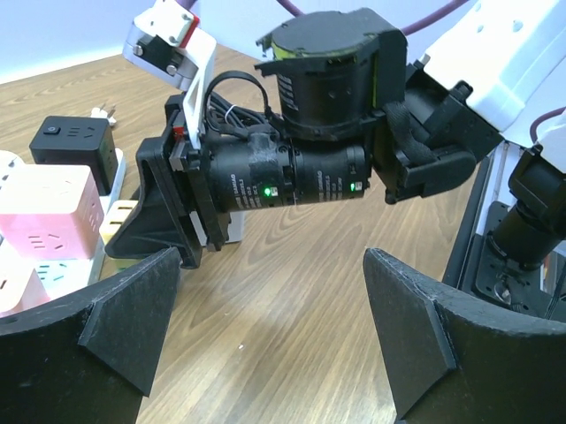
(1) Which half of the picture (left or right) would you mask so that the black cube at 65,140 stays visible?
[1] left [2] right
Solution: [2]
(2) Which side of the photo, top or bottom, should a crop start from so that the black cube at 65,140 disappears before the pink cube at 51,215?
[1] top [2] bottom
Solution: [1]
